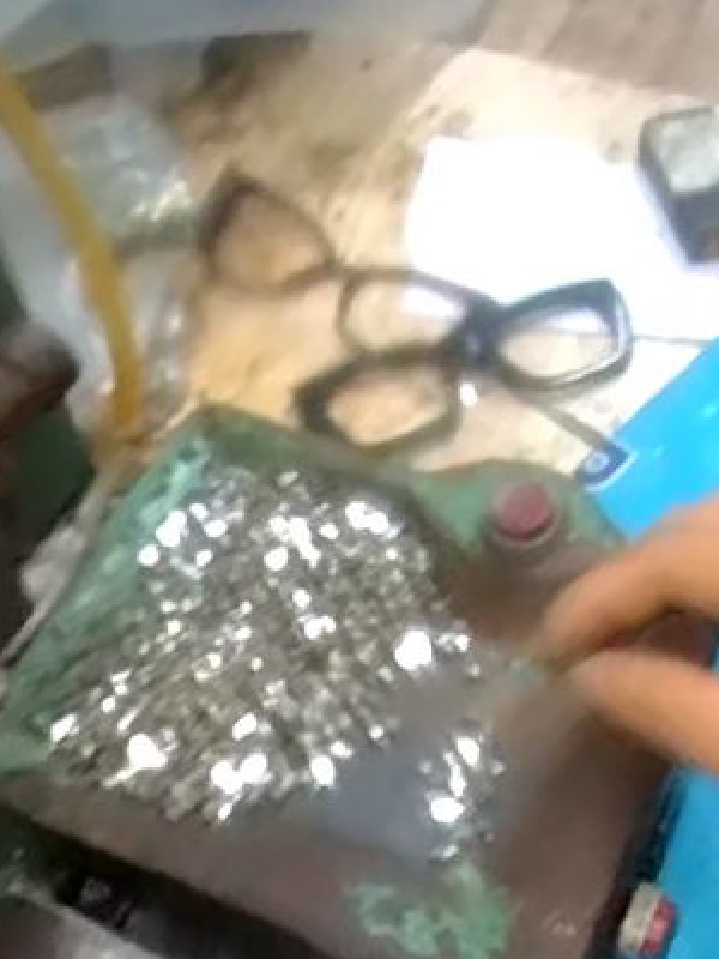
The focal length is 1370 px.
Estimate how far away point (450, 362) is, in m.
0.624
